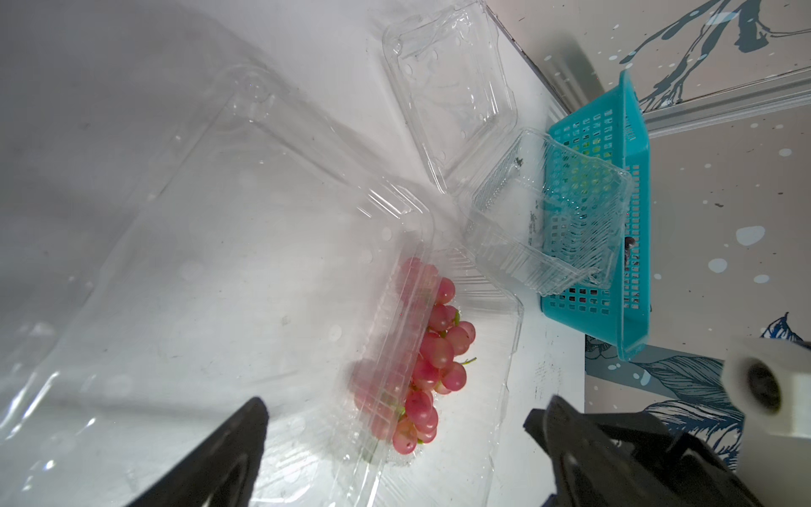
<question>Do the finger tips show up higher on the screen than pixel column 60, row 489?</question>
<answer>yes</answer>
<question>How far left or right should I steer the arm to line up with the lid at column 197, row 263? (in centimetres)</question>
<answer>left 10.0</answer>
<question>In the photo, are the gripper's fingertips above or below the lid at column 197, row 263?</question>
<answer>below</answer>
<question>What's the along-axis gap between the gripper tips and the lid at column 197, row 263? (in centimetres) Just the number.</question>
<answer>5.8</answer>
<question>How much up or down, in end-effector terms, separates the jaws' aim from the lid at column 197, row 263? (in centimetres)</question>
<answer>up 1.9</answer>
